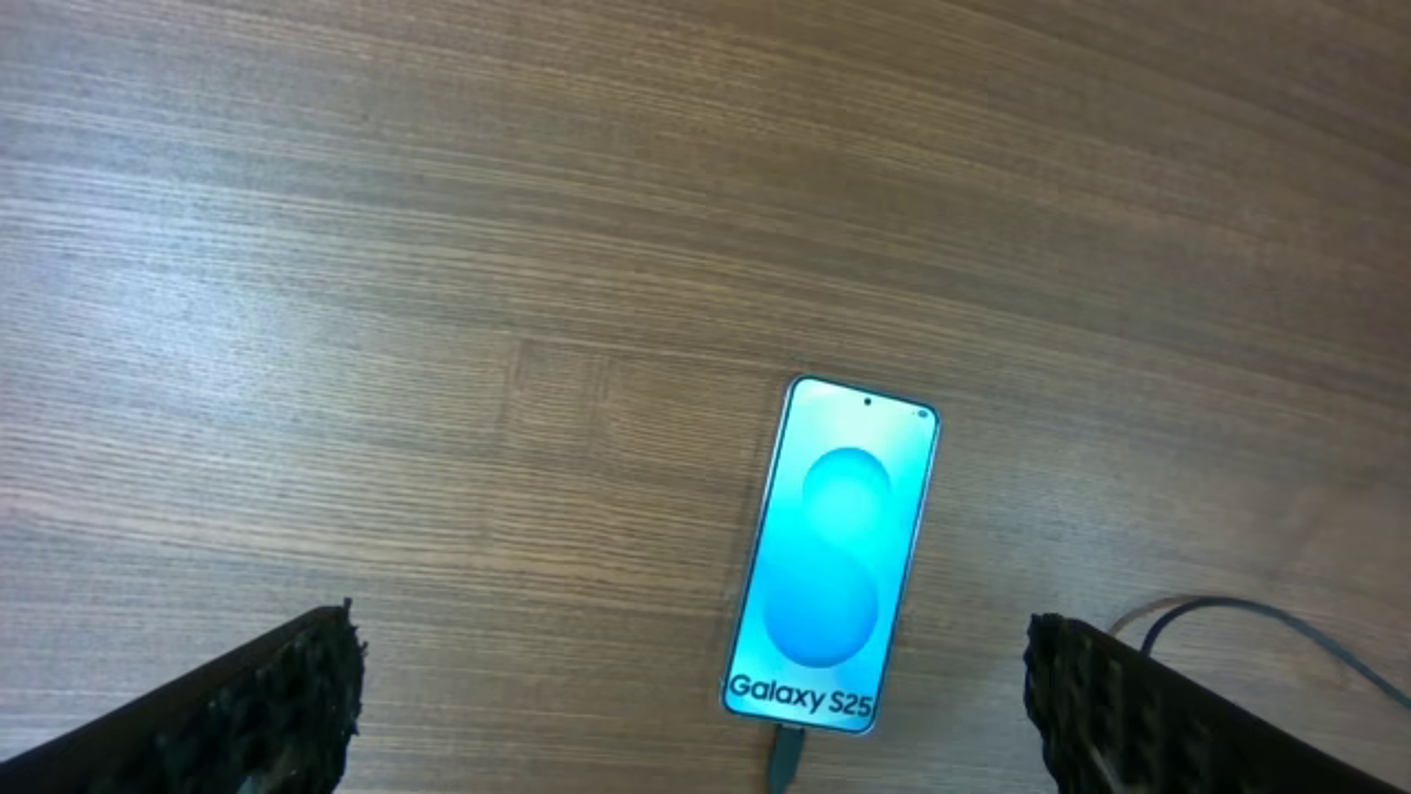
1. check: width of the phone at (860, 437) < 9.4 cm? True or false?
True
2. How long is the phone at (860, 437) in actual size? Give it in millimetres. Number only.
146
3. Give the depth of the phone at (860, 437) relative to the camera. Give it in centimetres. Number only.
31.0
